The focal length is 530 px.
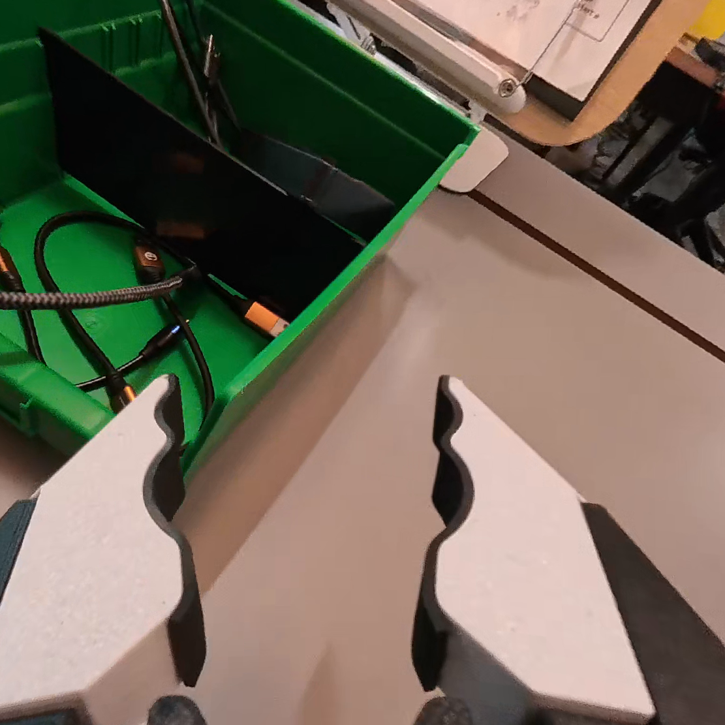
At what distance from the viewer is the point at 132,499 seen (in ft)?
0.273

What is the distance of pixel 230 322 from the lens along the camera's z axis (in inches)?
12.08

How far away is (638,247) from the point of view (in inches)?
23.95

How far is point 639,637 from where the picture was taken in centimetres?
6.8

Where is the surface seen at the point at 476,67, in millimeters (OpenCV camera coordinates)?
(75, -203, 414)

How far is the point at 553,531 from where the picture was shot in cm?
8.4

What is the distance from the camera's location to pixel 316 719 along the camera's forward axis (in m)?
0.194

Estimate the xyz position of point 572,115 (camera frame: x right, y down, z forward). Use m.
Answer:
(0.146, -0.172, 0.425)

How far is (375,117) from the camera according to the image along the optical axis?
370mm

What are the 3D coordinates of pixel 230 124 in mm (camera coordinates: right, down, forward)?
(-100, -167, 396)

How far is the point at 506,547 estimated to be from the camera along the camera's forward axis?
0.263ft

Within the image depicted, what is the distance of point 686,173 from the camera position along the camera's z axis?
101.47 inches
